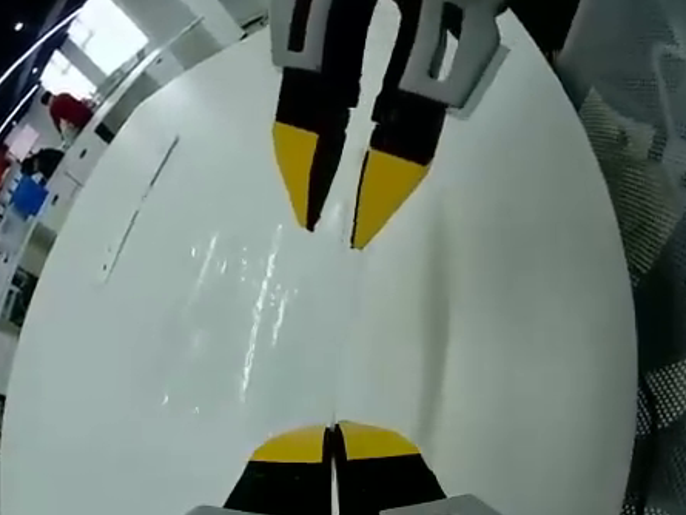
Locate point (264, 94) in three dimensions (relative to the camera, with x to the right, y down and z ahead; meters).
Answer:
(-0.118, -0.254, 0.449)

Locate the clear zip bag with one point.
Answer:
[285,302]

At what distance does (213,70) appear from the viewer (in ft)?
2.308

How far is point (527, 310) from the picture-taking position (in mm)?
166

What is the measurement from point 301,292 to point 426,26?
0.635ft

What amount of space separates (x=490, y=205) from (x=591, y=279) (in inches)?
3.41

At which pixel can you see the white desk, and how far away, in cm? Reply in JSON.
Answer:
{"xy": [517, 302], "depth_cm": 17.1}

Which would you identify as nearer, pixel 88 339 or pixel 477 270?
pixel 477 270

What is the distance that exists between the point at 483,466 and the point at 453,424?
30 mm

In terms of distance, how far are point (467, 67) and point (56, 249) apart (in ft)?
3.414

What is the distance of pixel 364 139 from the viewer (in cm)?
29.4

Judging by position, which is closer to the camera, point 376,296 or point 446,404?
point 446,404

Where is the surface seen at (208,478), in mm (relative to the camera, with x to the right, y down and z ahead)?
(-98, 165, 186)

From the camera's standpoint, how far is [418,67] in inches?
3.50

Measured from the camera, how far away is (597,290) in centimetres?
15.1

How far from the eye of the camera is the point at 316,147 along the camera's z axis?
0.118 meters

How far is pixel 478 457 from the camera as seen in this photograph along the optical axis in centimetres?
13.8

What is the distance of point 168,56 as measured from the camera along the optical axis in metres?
2.519

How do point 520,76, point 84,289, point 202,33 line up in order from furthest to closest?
point 202,33, point 84,289, point 520,76
